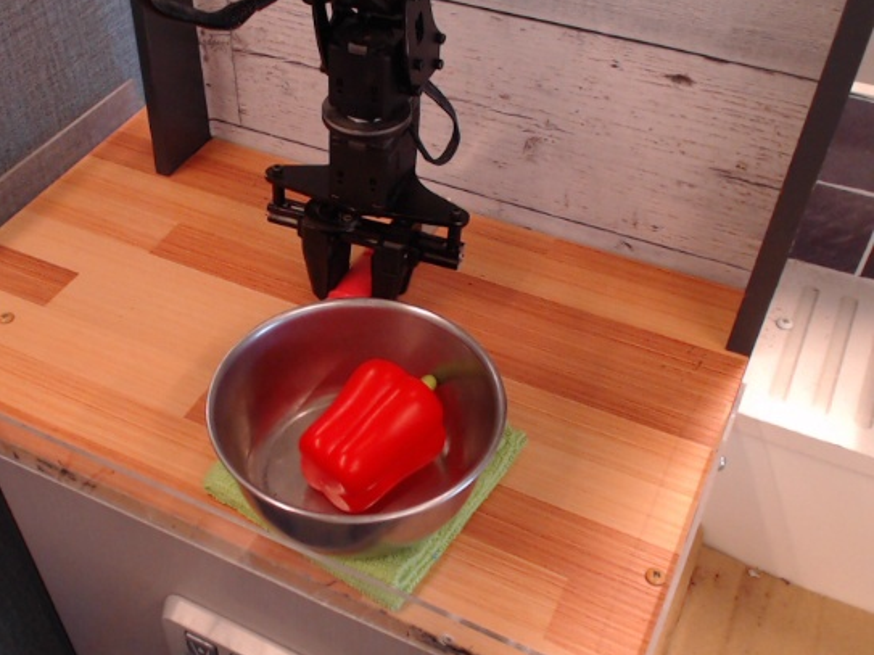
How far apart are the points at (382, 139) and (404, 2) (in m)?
0.062
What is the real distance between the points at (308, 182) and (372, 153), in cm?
4.7
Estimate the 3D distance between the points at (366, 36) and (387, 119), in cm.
3.6
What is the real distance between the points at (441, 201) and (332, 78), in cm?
8.1
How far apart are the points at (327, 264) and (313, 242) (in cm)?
1.6
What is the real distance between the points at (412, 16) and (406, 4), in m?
0.009
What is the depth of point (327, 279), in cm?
49.8
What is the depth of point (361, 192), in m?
0.453
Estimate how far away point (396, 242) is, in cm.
46.4
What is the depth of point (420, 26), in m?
0.407
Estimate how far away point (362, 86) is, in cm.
41.6
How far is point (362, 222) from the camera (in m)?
0.480
